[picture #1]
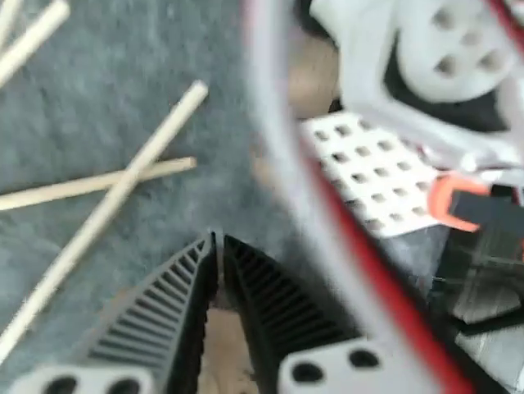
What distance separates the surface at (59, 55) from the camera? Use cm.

12.7 centimeters.

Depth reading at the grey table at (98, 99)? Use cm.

13.0 centimeters.

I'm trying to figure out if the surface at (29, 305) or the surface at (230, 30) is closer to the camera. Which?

The surface at (230, 30).

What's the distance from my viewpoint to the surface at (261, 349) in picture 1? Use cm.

8.6 centimeters.

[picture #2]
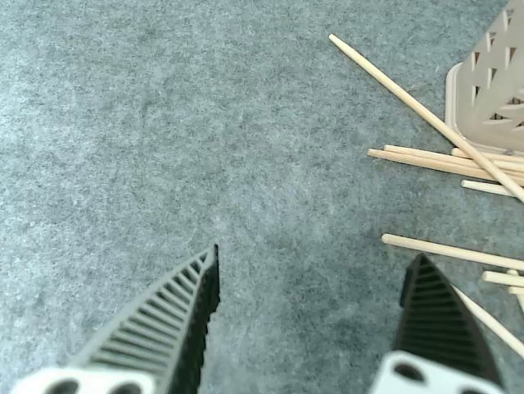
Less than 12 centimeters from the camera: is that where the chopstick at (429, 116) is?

No.

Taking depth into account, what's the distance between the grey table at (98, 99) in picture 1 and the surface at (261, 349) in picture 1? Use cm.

9.9 centimeters.

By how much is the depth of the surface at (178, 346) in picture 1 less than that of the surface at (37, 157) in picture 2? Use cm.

10.9 centimeters.

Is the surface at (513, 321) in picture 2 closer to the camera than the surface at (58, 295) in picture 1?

No.

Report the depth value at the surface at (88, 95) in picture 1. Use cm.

13.0 centimeters.

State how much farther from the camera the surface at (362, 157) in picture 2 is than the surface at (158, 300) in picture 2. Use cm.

10.6 centimeters.

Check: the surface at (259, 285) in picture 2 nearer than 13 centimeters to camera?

No.

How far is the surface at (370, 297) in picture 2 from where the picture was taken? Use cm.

18.5 centimeters.

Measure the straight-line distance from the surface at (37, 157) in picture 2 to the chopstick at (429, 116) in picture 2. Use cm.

21.0 centimeters.

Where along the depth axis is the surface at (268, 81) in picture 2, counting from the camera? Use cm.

20.9 centimeters.

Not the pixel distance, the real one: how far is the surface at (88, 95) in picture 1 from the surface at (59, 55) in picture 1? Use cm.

1.6 centimeters.

